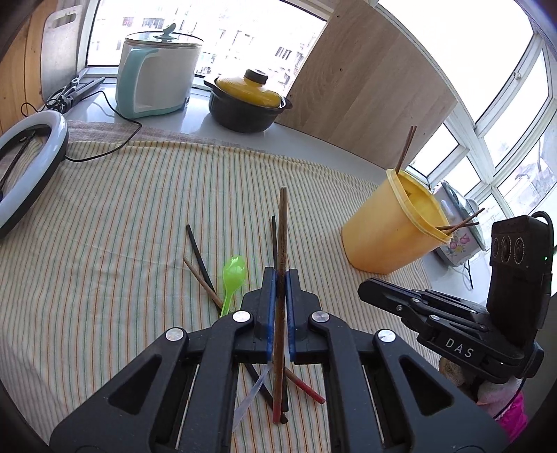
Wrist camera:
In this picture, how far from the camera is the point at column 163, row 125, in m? About 0.325 meters.
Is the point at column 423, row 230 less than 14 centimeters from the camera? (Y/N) N.
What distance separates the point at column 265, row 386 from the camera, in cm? About 16.8 centimeters.
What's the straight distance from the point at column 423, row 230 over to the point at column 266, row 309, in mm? About 231 millimeters.
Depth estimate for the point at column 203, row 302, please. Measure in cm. About 19.8 centimeters.
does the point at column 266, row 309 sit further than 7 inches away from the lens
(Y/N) N.
